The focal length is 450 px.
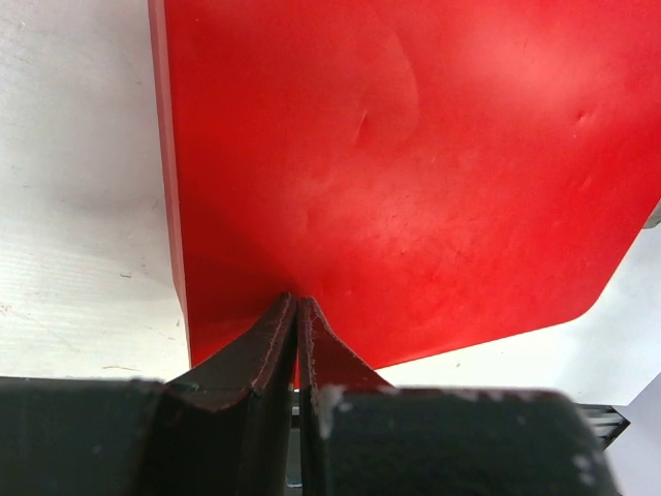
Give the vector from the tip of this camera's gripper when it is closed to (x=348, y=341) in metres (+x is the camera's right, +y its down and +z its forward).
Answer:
(0.018, 0.017, 0.021)

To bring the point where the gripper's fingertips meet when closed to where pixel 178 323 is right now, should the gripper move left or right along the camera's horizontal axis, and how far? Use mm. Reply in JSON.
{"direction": "left", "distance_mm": 64}

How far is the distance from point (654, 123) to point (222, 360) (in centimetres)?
17.3

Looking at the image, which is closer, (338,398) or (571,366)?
(338,398)

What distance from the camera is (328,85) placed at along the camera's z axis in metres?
0.112

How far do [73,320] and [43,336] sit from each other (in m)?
0.014

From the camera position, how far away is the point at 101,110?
15.2 cm

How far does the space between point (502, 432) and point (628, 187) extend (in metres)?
0.187

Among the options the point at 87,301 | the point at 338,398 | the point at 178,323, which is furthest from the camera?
the point at 178,323

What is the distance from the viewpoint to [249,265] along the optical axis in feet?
0.442

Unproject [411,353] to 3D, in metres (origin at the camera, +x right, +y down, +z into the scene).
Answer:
(0.034, 0.044, 0.187)

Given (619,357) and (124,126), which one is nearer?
(124,126)

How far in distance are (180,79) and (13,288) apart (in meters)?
0.129

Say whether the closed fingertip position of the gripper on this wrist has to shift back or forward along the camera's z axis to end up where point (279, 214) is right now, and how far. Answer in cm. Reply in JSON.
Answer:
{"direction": "back", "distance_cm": 2.1}

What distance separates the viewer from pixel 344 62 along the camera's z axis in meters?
0.111

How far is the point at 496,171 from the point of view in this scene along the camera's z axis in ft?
0.489

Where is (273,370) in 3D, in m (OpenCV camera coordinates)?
(-0.012, 0.025, 0.090)

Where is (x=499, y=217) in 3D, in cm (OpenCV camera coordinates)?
(6.0, -1.1, 16.2)

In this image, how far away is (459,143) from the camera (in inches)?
5.41

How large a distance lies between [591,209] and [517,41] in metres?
0.085

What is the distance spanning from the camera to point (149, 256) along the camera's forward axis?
0.190m

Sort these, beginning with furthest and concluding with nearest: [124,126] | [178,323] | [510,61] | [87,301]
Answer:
[178,323], [87,301], [124,126], [510,61]

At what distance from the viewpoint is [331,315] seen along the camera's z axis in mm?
159

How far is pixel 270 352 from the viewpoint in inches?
3.66

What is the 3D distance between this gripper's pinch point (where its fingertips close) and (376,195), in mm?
45

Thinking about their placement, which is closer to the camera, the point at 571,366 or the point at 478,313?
the point at 478,313

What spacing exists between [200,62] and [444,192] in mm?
84
